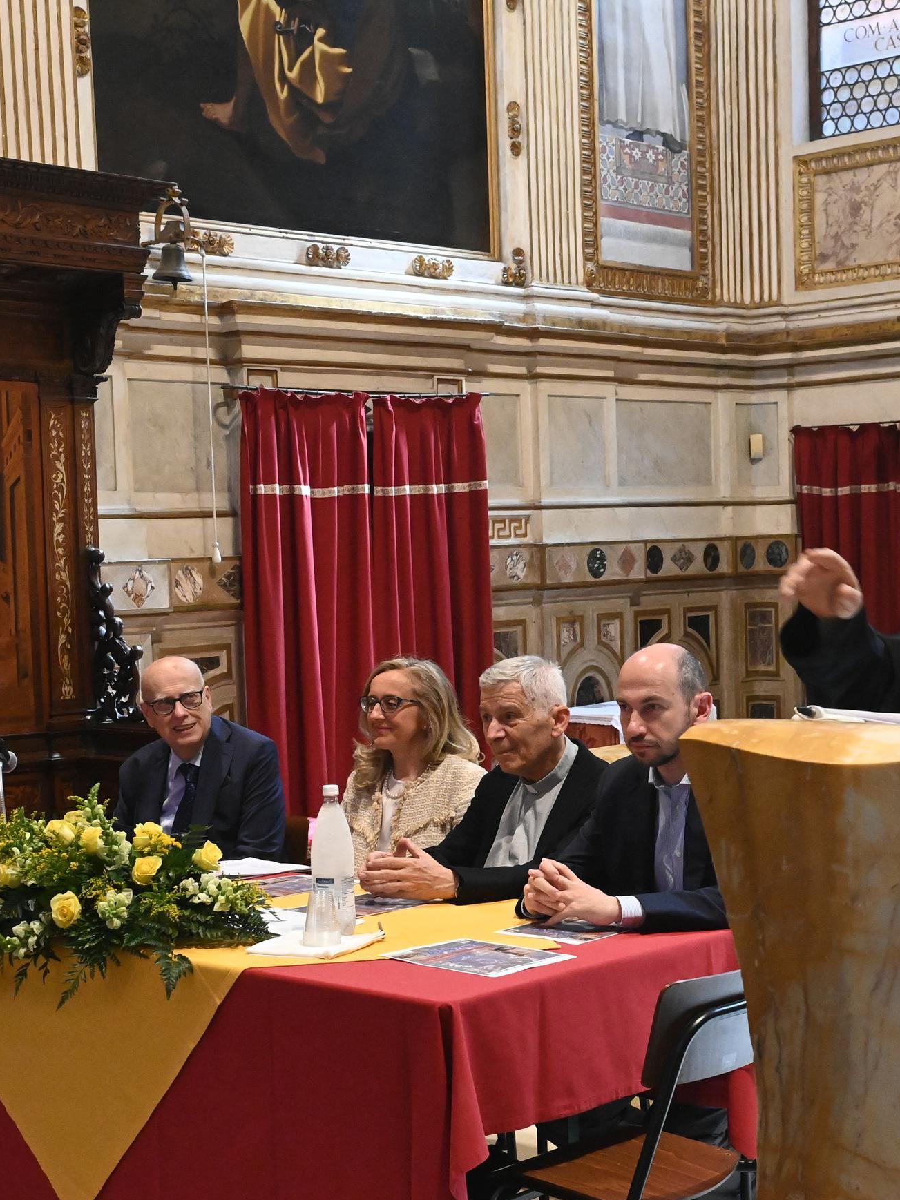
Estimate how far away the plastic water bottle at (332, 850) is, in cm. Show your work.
Edge pixels: (331, 784), (342, 935)
True size ≈ 30.9 cm
Apparent size = √((342 − 331)² + (935 − 784)²) = 151 px
Focal length ≈ 1790 px
Distance from the camera = focal length × true size ÷ apparent size = 1790 × 30.9 ÷ 151 = 366.3 cm
